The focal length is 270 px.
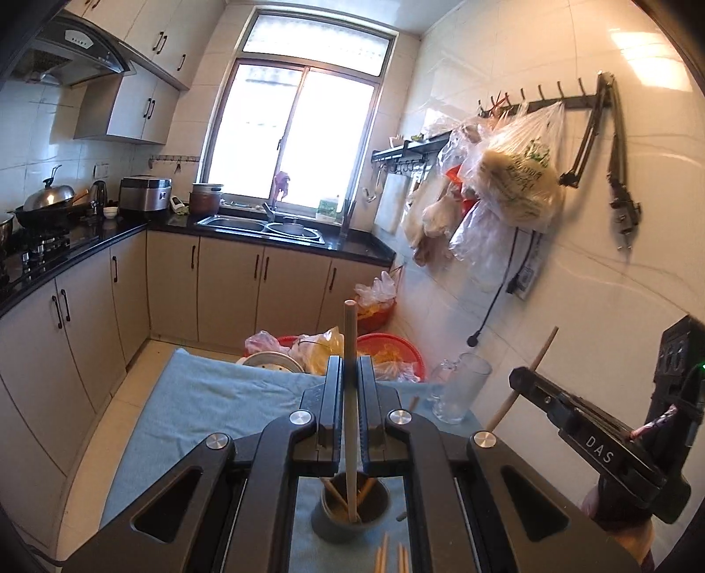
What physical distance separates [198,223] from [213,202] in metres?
0.28

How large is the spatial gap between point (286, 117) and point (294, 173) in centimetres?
44.4

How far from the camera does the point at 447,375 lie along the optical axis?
545 mm

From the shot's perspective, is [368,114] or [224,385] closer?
[224,385]

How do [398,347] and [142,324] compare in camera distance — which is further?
[142,324]

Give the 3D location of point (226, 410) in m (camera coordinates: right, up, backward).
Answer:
(-0.225, -0.211, -0.422)

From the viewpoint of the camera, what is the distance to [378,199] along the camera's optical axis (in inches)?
70.65

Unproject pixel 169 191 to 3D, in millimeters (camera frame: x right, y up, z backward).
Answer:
(-1087, 618, -1279)

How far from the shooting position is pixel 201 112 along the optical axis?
4.549 feet

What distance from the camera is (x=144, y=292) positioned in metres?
1.27

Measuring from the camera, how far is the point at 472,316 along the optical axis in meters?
0.81

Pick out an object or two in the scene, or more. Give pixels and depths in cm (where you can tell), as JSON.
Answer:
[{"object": "glass mug", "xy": [461, 388]}, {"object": "dark cup", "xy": [334, 526], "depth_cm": 22.7}]

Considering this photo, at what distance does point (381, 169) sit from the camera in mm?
1712

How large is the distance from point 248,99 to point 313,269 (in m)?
1.42

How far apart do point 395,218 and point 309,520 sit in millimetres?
1502

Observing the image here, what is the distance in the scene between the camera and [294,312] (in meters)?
1.53

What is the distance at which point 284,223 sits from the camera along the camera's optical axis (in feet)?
5.43
